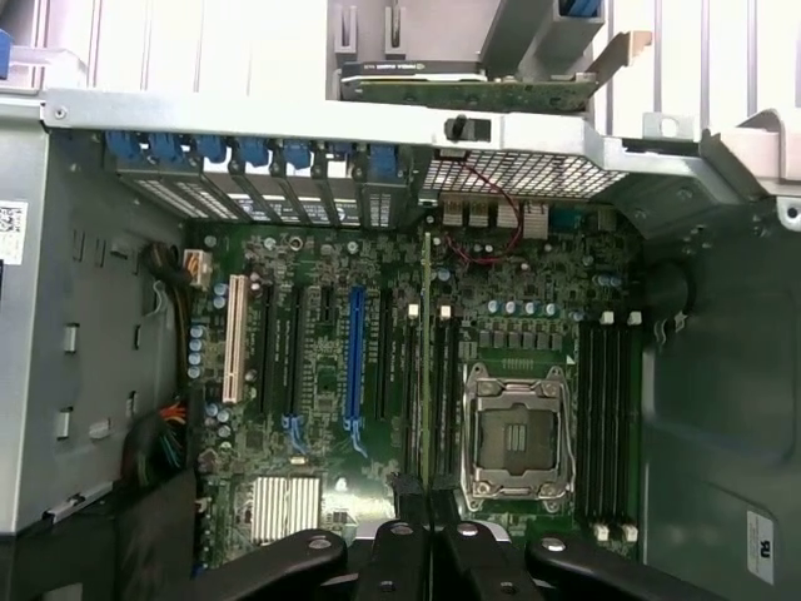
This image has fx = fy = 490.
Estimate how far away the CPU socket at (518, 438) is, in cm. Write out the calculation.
True size ~ 8.2 cm
Edges: (518, 380), (518, 498)
Size in pixels = 498 - 380 = 118 px
Depth = focal length * true size / size in pixels = 490 * 8.2 / 118 = 34.1 cm
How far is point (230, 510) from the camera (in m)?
0.34
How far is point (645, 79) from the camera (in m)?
0.39
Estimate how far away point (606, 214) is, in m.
0.34
